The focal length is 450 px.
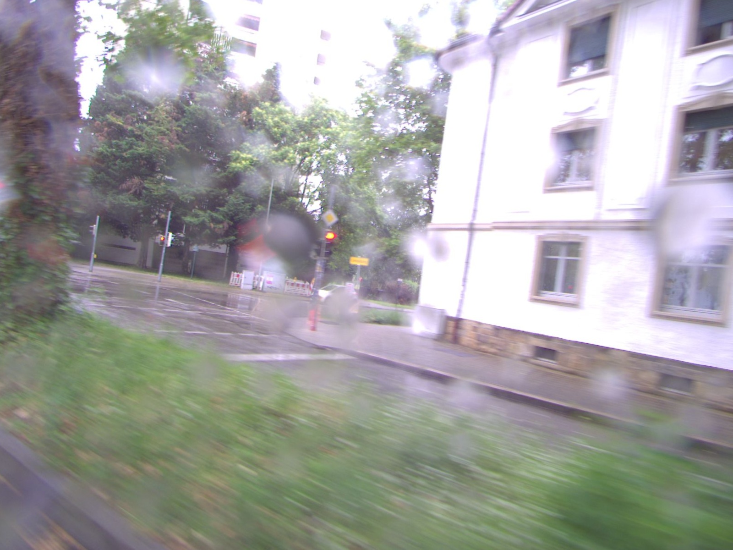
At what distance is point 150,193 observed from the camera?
33.6 metres

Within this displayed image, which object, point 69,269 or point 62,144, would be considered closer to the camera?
point 62,144

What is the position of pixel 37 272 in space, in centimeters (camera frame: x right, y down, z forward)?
(-413, -2, 591)

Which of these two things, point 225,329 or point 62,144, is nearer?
point 62,144

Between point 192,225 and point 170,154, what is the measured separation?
5404mm

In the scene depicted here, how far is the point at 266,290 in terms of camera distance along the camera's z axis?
114 feet

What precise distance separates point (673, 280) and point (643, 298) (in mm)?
773

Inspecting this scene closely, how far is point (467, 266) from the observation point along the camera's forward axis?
14.6 metres

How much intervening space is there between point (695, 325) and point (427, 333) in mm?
7696

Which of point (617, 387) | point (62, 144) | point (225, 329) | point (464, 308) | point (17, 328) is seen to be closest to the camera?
point (17, 328)

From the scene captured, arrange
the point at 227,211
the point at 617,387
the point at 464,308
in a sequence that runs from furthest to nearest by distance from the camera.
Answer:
the point at 227,211 → the point at 464,308 → the point at 617,387

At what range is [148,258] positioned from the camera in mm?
47933

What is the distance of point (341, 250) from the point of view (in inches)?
1566

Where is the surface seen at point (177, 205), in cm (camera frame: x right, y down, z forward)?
(-1366, -486, 3374)

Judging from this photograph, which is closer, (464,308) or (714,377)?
(714,377)

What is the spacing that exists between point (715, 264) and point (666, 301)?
49.4 inches

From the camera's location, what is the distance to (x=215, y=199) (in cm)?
3627

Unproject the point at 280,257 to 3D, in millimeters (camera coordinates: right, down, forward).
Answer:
(-7898, -1545, 42189)

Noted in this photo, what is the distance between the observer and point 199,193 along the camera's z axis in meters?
33.7

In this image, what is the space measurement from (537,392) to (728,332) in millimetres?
4404

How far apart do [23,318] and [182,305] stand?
426 inches

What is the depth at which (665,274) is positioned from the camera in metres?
10.2

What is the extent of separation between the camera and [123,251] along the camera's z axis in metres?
47.6
